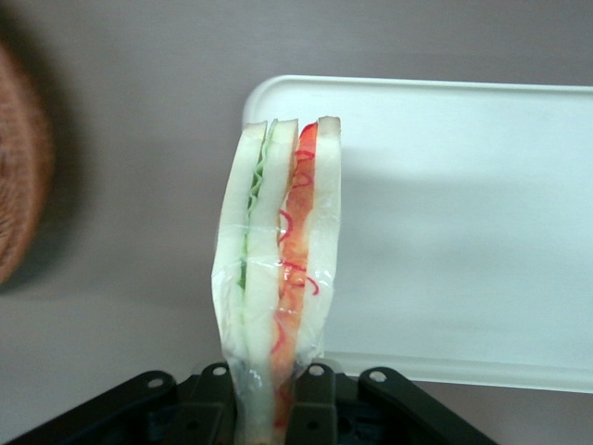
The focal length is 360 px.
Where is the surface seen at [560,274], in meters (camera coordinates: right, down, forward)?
(0.225, 0.041, 0.308)

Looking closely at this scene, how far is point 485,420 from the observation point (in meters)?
0.361

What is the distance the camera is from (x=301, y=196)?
142mm

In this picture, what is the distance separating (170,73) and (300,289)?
233 mm

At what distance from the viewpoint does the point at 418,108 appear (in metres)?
0.275

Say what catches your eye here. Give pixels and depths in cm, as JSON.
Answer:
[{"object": "tray", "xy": [462, 233], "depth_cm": 30.3}, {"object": "sandwich", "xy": [278, 269], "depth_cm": 12.8}]

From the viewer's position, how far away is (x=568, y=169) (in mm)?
281

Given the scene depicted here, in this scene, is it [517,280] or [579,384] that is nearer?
[517,280]

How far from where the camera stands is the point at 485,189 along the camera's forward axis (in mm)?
290

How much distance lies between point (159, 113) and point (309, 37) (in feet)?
0.435

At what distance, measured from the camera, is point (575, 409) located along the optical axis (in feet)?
1.143

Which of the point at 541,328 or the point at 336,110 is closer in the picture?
the point at 336,110

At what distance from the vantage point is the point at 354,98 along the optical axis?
0.904ft

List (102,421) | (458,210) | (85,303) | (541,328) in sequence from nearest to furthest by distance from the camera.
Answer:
(102,421)
(458,210)
(541,328)
(85,303)

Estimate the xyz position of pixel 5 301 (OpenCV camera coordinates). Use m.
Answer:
(-0.293, 0.074, 0.356)

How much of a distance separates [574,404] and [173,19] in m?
0.494

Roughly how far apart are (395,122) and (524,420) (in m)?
0.322

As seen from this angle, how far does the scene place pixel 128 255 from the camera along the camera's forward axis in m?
0.331
